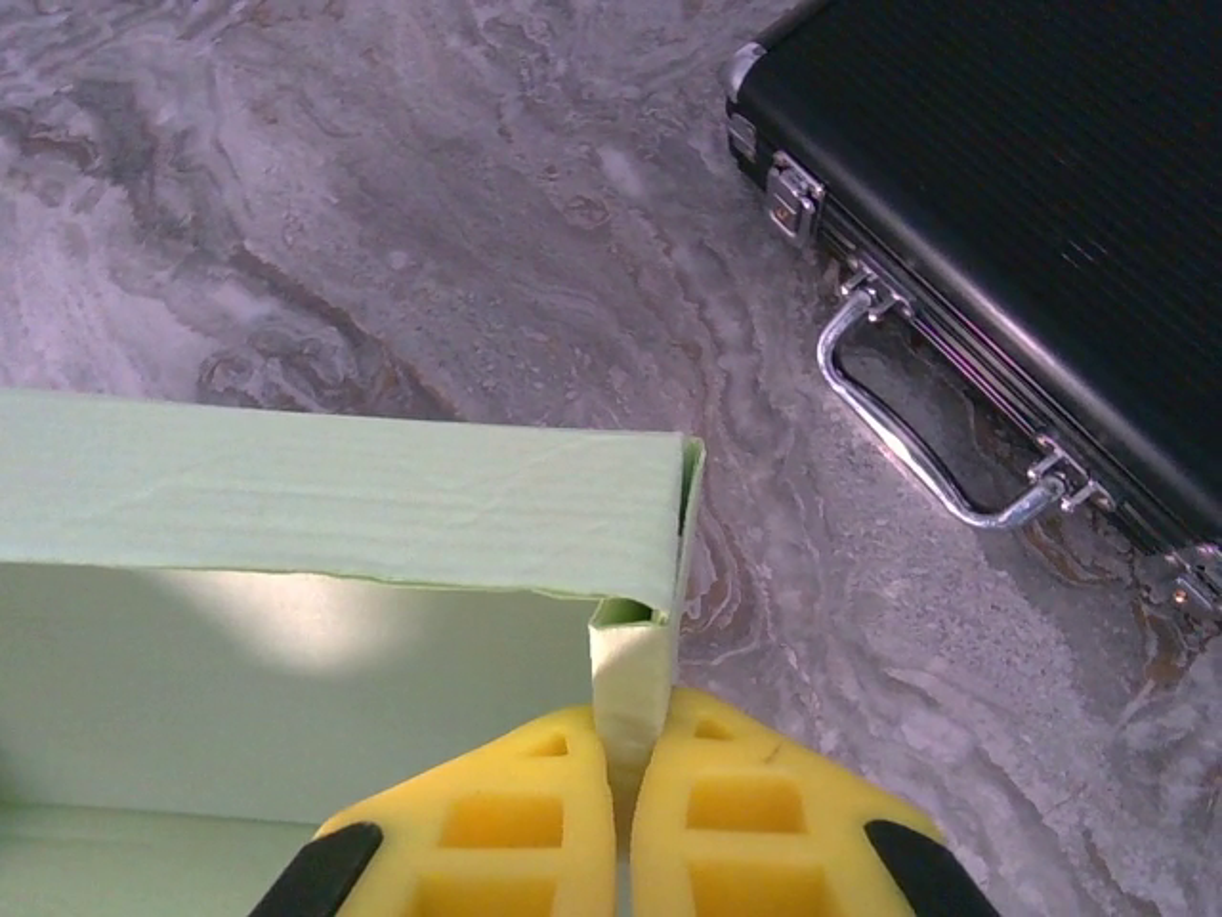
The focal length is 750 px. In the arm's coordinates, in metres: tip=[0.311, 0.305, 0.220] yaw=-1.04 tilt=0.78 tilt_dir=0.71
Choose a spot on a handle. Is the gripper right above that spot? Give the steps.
Handle: at (927, 430)
Where the gripper would land: (712, 716)
Error right in the picture ~ 0.091 m
Error up in the picture ~ 0.106 m
Picture right, in the arm's axes = (cos(yaw), sin(yaw)) = (cos(-1.04), sin(-1.04)) = (0.506, -0.862)
Picture up, in the arm's axes = (-sin(yaw), cos(yaw)) = (0.862, 0.506)
Move = error right * picture right + error up * picture up = 0.091 * (0.506, -0.862) + 0.106 * (0.862, 0.506) = (0.137, -0.025) m
New position = tip + move = (0.311, 0.305) + (0.137, -0.025) = (0.448, 0.280) m
Distance to move = sqrt(0.137**2 + (-0.025)**2) = 0.139 m
Lined up (within 0.02 m)? 0.139 >= 0.02, so no
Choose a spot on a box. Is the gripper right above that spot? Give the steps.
Box: at (344, 497)
Where the gripper would land: (712, 716)
Error right in the picture ~ -0.028 m
Error up in the picture ~ 0.027 m
Picture right, in the arm's axes = (cos(yaw), sin(yaw)) = (cos(-1.04), sin(-1.04)) = (0.506, -0.862)
Picture up, in the arm's axes = (-sin(yaw), cos(yaw)) = (0.862, 0.506)
Move = error right * picture right + error up * picture up = -0.028 * (0.506, -0.862) + 0.027 * (0.862, 0.506) = (0.009, 0.038) m
New position = tip + move = (0.311, 0.305) + (0.009, 0.038) = (0.320, 0.343) m
Distance to move = sqrt(0.009**2 + 0.038**2) = 0.039 m
Lined up (within 0.02 m)? 0.039 >= 0.02, so no
